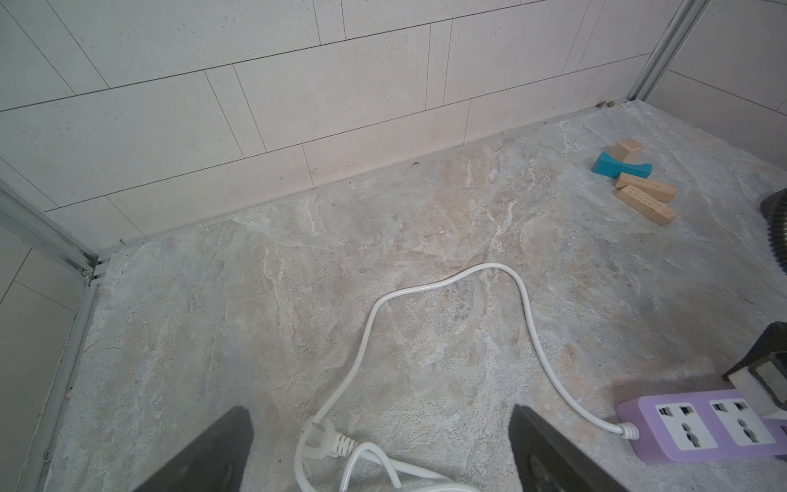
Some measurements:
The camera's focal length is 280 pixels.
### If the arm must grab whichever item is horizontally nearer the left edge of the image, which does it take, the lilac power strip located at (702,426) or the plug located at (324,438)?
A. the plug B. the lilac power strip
A. the plug

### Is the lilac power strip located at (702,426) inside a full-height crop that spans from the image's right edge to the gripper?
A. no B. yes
B. yes

